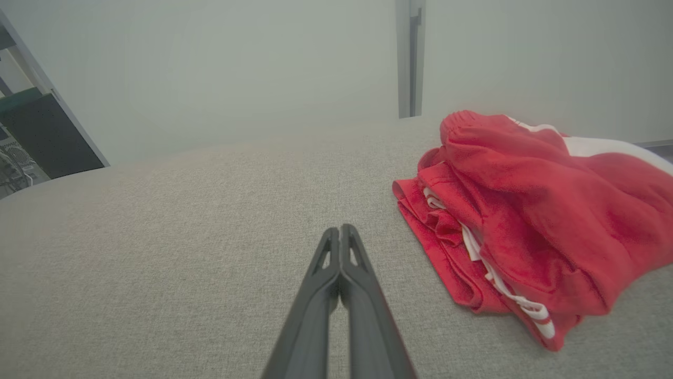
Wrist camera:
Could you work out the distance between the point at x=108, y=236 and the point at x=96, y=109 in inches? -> about 25.5 in
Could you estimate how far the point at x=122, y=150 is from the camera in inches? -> about 30.9 in
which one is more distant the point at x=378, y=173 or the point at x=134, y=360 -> the point at x=378, y=173
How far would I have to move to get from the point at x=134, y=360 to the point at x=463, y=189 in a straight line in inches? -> about 10.9 in
